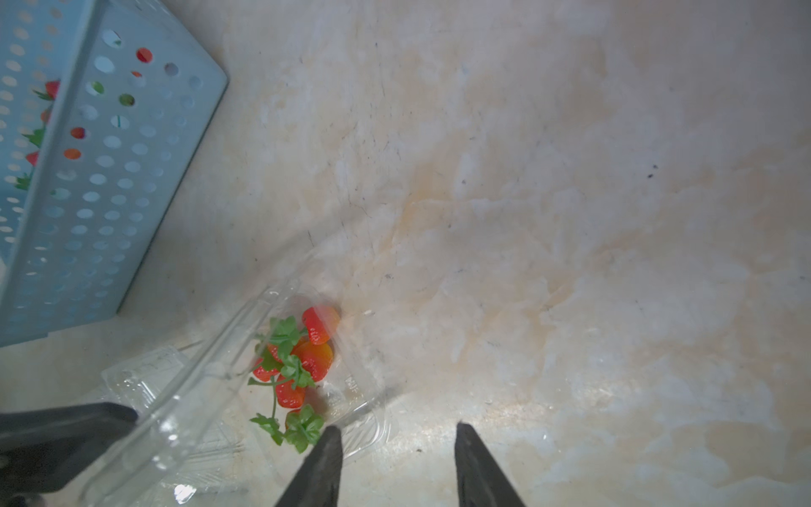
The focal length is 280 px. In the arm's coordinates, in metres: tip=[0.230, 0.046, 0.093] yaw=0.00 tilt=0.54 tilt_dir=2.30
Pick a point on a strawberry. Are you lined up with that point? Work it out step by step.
Strawberry: at (319, 317)
Where the gripper would land: (452, 344)
Offset right in the image ≈ -0.087 m
Offset up in the image ≈ 0.008 m
Image right, in the arm's axes = (cos(yaw), sin(yaw)) = (cos(0.00), sin(0.00)) = (1.000, 0.000)
Image up, in the arm's axes = (-sin(yaw), cos(yaw)) = (0.000, 1.000)
Move = offset right × image right + offset up × image up = -0.087 × (1.000, 0.000) + 0.008 × (0.000, 1.000) = (-0.087, 0.008) m
New position = tip + move = (0.230, 0.046) + (-0.087, 0.008) = (0.143, 0.054) m
Distance to move = √((-0.087)² + 0.008²) = 0.087 m
Lined up (within 0.02 m)? 0.087 ≥ 0.02, so no
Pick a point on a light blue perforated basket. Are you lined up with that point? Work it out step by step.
Light blue perforated basket: at (142, 83)
Where the gripper would land: (452, 344)
Offset right in the image ≈ -0.188 m
Offset up in the image ≈ 0.148 m
Image right, in the arm's axes = (cos(yaw), sin(yaw)) = (cos(0.00), sin(0.00)) = (1.000, 0.000)
Image up, in the arm's axes = (-sin(yaw), cos(yaw)) = (0.000, 1.000)
Move = offset right × image right + offset up × image up = -0.188 × (1.000, 0.000) + 0.148 × (0.000, 1.000) = (-0.188, 0.148) m
New position = tip + move = (0.230, 0.046) + (-0.188, 0.148) = (0.042, 0.194) m
Distance to move = √((-0.188)² + 0.148²) = 0.239 m
Lined up (within 0.02 m)? 0.239 ≥ 0.02, so no
